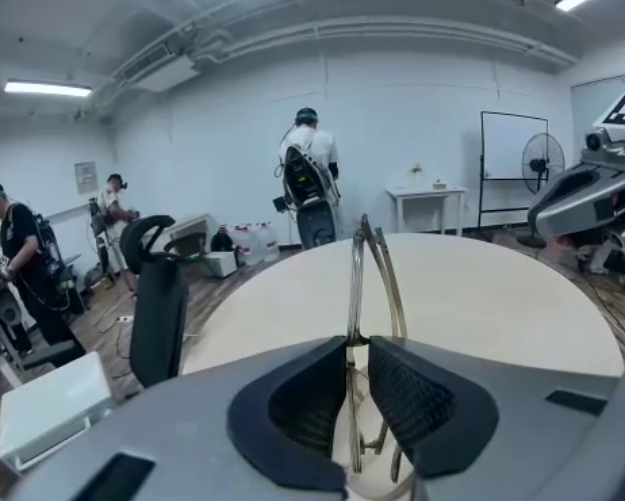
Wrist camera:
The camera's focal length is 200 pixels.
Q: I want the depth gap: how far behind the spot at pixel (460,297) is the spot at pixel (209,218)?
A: 2.67 meters.
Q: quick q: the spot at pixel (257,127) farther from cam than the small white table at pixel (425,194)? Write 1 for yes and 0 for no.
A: 1
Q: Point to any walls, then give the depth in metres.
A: (430,109), 1.97 meters
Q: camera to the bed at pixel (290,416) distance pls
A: I can't tell, because I don't see any bed.
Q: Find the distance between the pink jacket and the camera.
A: I can't tell, because I don't see any pink jacket.
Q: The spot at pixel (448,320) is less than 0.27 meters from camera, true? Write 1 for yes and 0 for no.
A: 0
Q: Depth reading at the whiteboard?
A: 1.67 meters.
